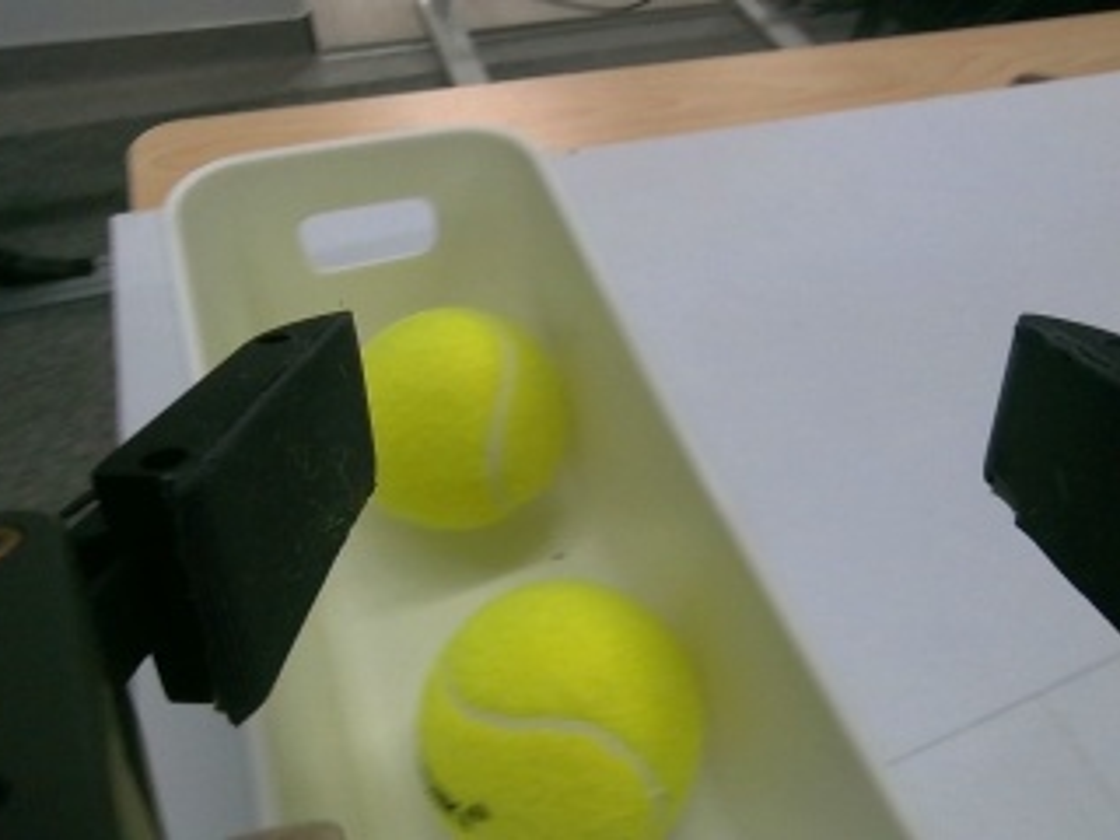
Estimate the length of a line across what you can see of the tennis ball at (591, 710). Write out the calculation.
Real size ≈ 6.6 cm
Edge pixels: (421, 710), (701, 710)
Size in pixels = 701 - 421 = 280 px
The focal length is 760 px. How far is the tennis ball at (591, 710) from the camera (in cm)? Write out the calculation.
Distance = focal length * real size / size in pixels = 760 * 6.6 / 280 = 17.9 cm
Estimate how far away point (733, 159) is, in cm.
39.1
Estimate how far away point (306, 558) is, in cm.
8.4
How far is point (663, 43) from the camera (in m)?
1.875
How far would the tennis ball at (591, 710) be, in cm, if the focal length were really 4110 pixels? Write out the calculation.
Distance = focal length * real size / size in pixels = 4110 * 6.6 / 280 = 96.9 cm
